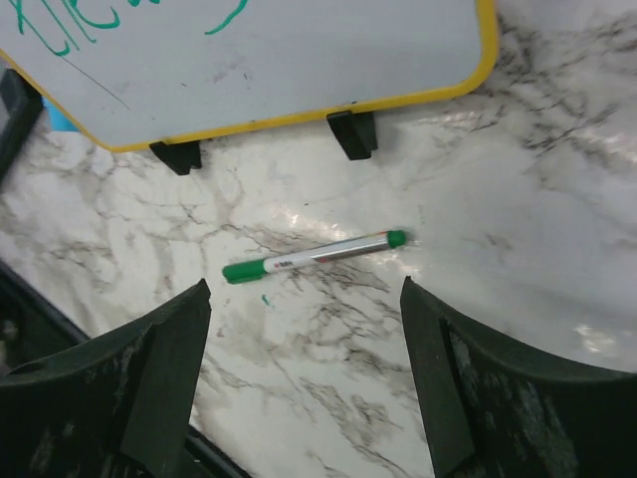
[INFO] forward end effector travel left to the whiteboard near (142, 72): 14.2 cm
[INFO] finger-to-marker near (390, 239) gap: 8.2 cm
[INFO] left or right from the fingertips to the whiteboard: left
